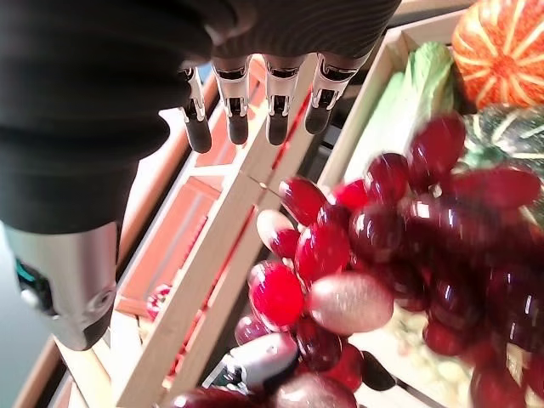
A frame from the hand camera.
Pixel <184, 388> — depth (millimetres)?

511 millimetres

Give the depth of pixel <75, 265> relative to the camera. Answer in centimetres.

6.9 centimetres

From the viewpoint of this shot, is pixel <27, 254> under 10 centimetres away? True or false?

true

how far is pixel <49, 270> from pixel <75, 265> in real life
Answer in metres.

0.006 metres

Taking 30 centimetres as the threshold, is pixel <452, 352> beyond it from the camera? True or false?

false

